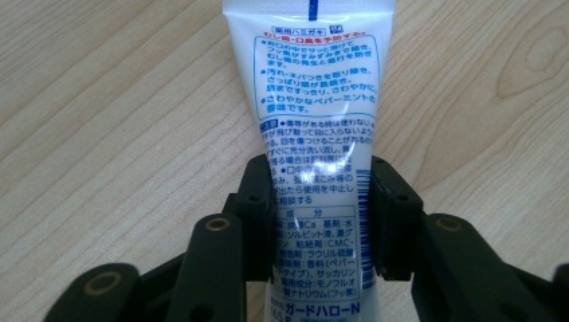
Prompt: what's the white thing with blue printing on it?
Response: It's a tube of Japanese toothpaste.

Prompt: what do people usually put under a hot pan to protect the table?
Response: a trivet or heatproof mat

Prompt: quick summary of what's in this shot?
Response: A black two-fingered gripper is holding a white toothpaste tube with blue Japanese text over a light wood-grain surface.

Prompt: Range to the point at [511, 231]? Give it in m.
Response: About 0.121m from the camera.

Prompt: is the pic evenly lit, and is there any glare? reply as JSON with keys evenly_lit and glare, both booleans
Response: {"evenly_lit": false, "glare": true}

